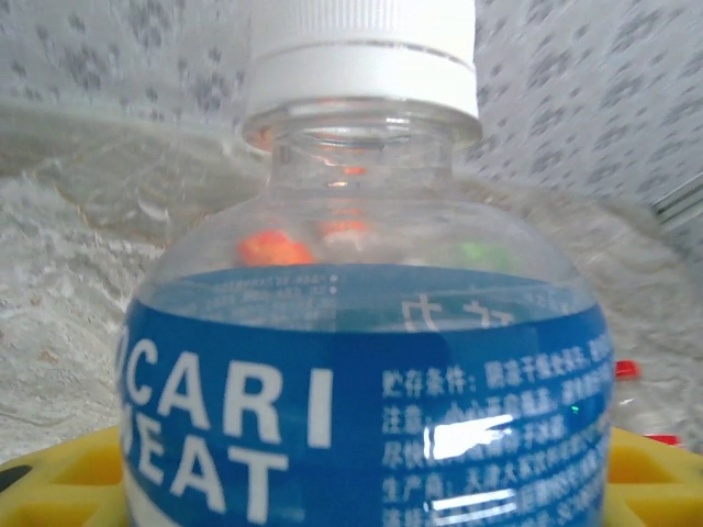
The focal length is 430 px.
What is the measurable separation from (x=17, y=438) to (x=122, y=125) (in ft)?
0.986

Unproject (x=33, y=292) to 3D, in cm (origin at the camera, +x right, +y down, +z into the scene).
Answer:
(-25.7, 2.3, 33.9)

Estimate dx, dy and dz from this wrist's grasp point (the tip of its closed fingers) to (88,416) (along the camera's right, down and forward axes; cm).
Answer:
(-19.9, 7.8, 22.2)

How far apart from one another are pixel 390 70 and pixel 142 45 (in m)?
0.425

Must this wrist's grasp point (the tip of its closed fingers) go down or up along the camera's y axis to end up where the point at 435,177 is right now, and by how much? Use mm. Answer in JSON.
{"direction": "up", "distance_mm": 51}

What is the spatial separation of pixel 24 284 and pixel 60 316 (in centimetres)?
3.9

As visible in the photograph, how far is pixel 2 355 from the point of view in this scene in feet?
1.027

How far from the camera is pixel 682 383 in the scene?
1.831 feet

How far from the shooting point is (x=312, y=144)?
0.081 meters

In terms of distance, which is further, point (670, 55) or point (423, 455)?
point (670, 55)

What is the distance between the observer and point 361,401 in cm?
4.8

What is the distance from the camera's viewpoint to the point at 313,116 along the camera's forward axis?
7.8 cm

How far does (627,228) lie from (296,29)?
0.747 metres

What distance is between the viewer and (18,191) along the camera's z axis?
37.1cm

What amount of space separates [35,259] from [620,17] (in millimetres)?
588

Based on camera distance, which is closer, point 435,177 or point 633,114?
point 435,177

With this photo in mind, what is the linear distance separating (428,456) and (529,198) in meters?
0.637

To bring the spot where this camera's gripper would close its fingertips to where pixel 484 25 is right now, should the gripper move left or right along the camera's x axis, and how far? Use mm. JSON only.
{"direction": "right", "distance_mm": 125}

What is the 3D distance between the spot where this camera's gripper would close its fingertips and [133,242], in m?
0.362

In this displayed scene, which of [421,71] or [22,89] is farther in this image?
[22,89]

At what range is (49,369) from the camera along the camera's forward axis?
0.319m

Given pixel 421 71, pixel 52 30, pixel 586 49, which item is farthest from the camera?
pixel 586 49

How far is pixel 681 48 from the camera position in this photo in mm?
472

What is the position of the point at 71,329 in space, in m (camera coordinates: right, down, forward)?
(-0.225, 0.052, 0.337)

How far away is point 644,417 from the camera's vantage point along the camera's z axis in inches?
19.96

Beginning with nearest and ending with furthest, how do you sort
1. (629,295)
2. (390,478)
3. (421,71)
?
(390,478) → (421,71) → (629,295)

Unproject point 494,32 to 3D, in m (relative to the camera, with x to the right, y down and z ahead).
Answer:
(0.139, -0.233, 0.429)
